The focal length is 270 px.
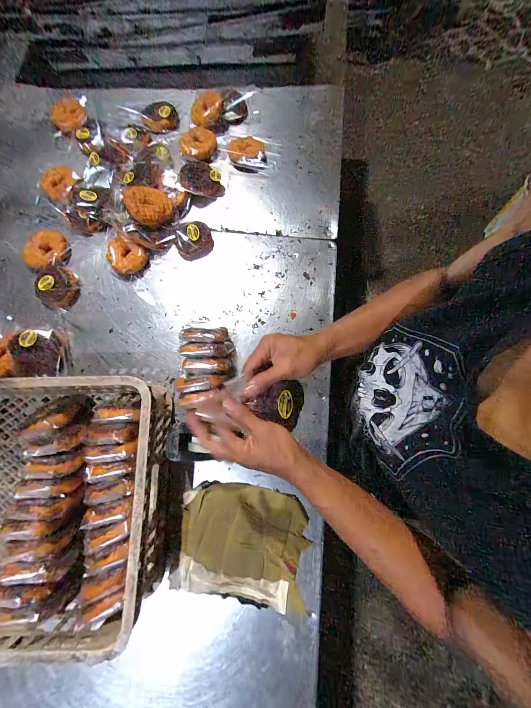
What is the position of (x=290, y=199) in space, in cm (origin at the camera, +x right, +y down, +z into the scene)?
(6.8, -42.3, 72.4)

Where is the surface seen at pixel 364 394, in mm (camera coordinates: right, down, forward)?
(141, 55, 393)

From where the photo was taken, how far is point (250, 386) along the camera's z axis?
36.5 cm

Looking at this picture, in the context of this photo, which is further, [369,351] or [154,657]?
[154,657]

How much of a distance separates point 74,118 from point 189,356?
804 millimetres

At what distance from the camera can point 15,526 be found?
1.573 ft

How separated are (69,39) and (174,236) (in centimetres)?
72.7

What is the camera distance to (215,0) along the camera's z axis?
60.6 centimetres

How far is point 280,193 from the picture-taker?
0.73m

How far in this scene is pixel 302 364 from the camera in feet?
1.23

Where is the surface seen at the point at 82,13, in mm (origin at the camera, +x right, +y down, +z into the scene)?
(-487, -911, 693)

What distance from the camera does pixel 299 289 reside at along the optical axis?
67.4 centimetres

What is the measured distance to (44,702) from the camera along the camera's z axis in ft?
1.67

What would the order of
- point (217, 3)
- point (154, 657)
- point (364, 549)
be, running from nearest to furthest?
point (364, 549) < point (154, 657) < point (217, 3)

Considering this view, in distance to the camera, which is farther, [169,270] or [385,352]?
[169,270]

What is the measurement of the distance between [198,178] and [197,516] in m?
0.79

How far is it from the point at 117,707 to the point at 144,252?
35.29 inches

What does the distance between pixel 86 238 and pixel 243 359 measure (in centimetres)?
51.7

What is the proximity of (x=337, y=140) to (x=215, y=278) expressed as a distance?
46.8 centimetres

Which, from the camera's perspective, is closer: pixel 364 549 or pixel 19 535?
pixel 364 549

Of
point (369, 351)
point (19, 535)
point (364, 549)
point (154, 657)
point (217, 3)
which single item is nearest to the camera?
point (364, 549)

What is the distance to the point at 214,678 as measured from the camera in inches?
20.68

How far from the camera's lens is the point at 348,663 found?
43.0 cm
